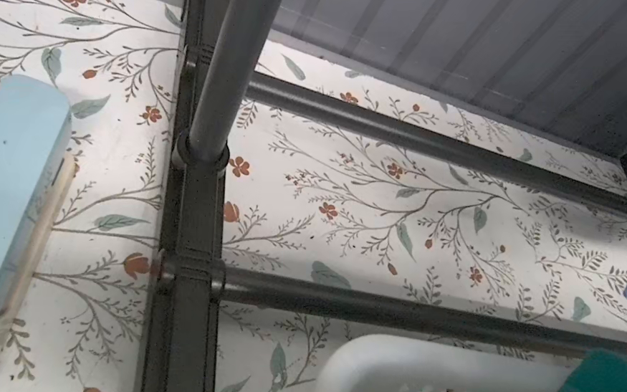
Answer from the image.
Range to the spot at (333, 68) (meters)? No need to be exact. I'd estimate 0.47m.
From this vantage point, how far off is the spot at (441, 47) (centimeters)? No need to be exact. 53cm or so.
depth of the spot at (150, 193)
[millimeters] Approximately 308mm.
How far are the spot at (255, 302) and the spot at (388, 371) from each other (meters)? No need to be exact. Looks like 0.10m.
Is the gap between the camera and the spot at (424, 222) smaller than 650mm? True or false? True.
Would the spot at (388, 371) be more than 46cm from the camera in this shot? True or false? False.
